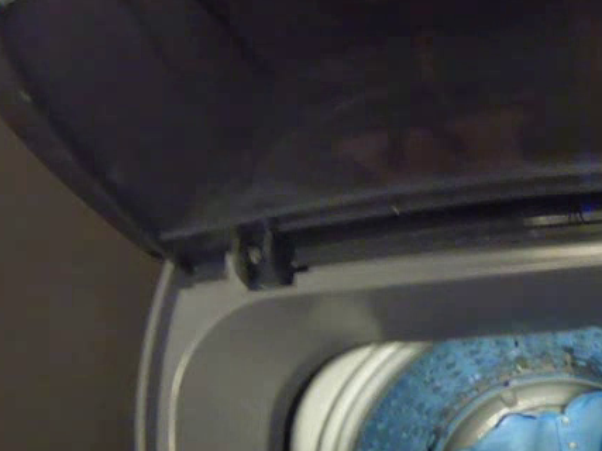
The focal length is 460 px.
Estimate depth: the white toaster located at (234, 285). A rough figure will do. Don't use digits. no white toaster visible
